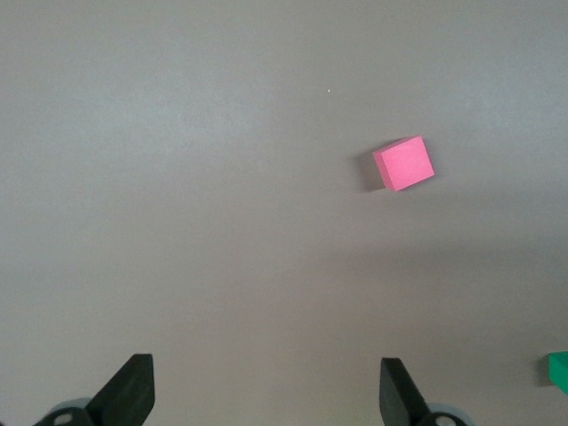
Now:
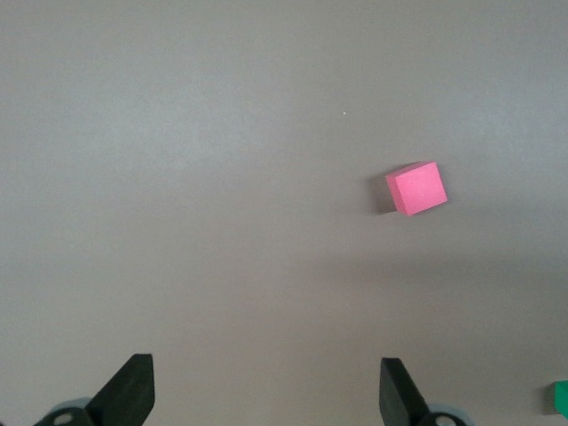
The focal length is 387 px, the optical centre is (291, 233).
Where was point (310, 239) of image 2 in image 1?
[300, 219]
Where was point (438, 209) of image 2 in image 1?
[425, 184]
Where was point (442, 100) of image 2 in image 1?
[427, 73]
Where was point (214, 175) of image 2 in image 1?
[201, 158]
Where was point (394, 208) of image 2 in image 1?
[382, 185]
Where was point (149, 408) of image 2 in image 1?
on the gripper
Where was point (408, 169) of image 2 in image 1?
[394, 145]
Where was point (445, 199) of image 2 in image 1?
[432, 173]
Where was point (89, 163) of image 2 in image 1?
[75, 151]
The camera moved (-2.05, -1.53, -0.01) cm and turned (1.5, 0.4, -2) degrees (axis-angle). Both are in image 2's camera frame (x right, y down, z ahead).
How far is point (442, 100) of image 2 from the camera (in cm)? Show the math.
In image 1: (427, 73)
Lens distortion: small
Corrected for the turn = (427, 73) rotated by (-1.5, -0.4, 2) degrees = (428, 90)
Shift in x = 428 - 442 = -14 px
Pixels from centre = 428 - 291 = 137 px
Depth = (focal length * move right - pixels from centre * move ahead) / shift = (387 * (-2.05) - 137 * (-0.01)) / (-14) = (-793.35 - (-1.37)) / (-14) = -791.98 / (-14) = 56.6 cm
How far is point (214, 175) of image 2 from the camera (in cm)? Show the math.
In image 1: (201, 158)
Lens distortion: small
Corrected for the turn = (201, 158) rotated by (-1.5, -0.4, 2) degrees = (201, 165)
Shift in x = 201 - 214 = -13 px
Pixels from centre = 201 - 291 = -90 px
Depth = (focal length * move right - pixels from centre * move ahead) / shift = (387 * (-2.05) - (-90) * (-0.01)) / (-13) = (-793.35 - 0.9) / (-13) = -794.25 / (-13) = 61.1 cm
